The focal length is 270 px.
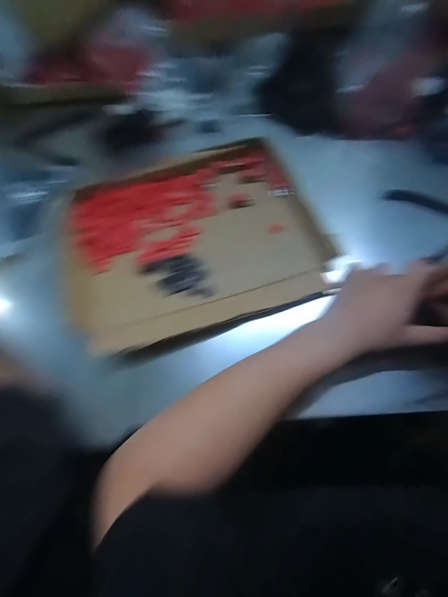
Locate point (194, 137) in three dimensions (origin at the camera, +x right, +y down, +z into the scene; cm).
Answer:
(-5.1, -27.9, 47.5)

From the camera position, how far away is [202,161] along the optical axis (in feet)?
1.354

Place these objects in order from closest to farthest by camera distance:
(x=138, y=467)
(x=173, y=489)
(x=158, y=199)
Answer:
(x=173, y=489), (x=138, y=467), (x=158, y=199)

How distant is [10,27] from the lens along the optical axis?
17.50 inches

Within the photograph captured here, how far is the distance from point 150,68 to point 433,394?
1.976ft

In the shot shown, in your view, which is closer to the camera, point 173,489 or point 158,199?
point 173,489

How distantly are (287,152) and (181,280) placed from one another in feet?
0.964

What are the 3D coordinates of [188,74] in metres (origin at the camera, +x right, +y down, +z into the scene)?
(-0.059, -0.365, 0.448)

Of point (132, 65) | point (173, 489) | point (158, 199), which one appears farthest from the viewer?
point (132, 65)

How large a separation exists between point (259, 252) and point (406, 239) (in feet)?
1.057

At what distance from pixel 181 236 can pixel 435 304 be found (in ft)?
1.014

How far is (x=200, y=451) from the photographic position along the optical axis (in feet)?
0.851

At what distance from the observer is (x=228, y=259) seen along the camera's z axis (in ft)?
1.213

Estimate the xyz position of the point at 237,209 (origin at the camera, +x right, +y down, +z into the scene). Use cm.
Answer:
(1.9, -12.7, 39.4)

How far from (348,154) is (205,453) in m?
0.464

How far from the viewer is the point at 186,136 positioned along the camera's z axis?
47.3 centimetres

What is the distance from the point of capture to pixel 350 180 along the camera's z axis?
46.0 cm

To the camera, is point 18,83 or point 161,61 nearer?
point 161,61

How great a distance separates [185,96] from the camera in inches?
18.15

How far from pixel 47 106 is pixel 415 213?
68.8 centimetres

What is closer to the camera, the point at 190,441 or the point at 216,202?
the point at 190,441

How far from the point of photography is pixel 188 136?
0.473m

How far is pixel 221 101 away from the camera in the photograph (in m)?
0.469
